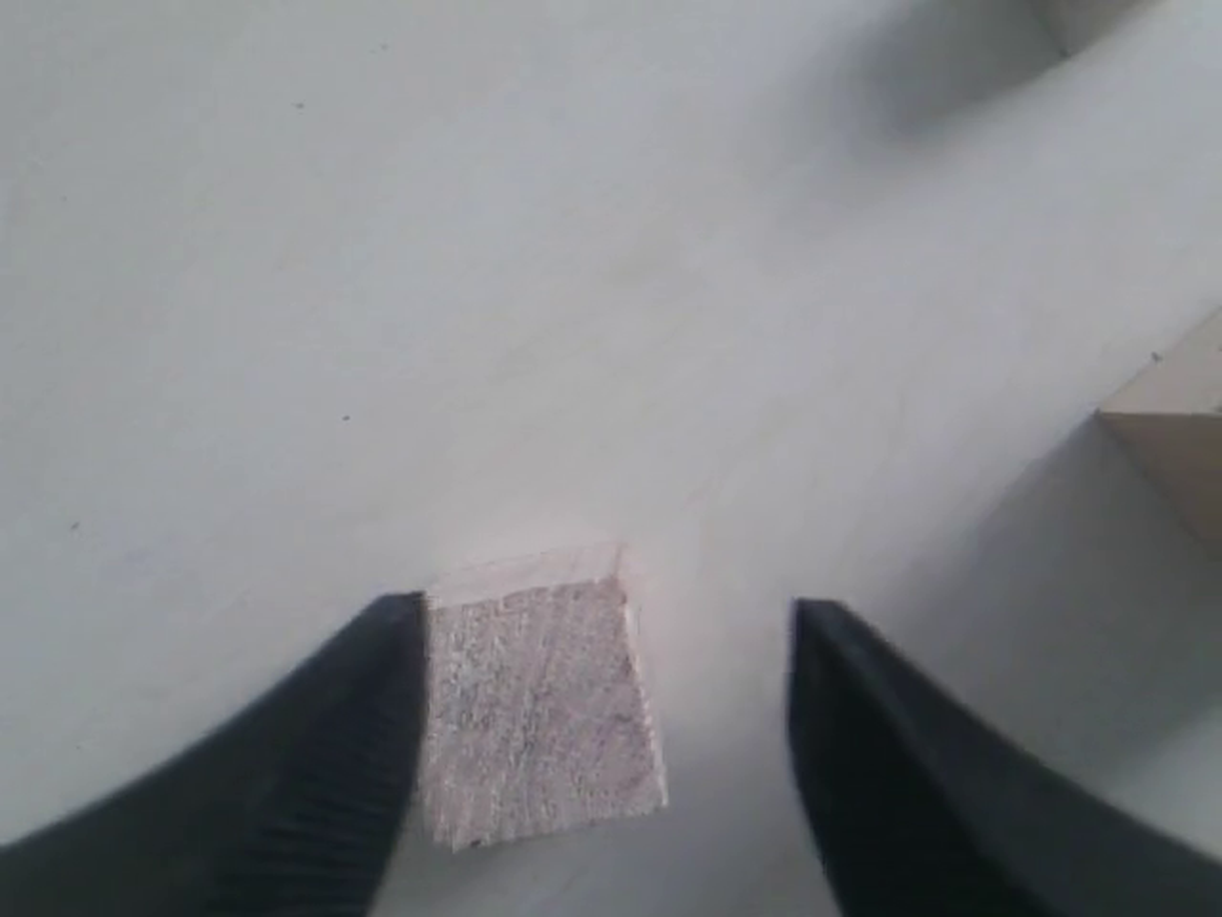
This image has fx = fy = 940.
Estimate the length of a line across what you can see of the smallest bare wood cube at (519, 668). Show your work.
Real size ≈ 6.2 cm
Edge pixels: (500, 565), (551, 831)
Size in pixels = √((551 - 500)² + (831 - 565)²) = 271 px
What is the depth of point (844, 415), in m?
0.238
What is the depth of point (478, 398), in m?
0.241
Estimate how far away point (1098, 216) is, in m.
0.237
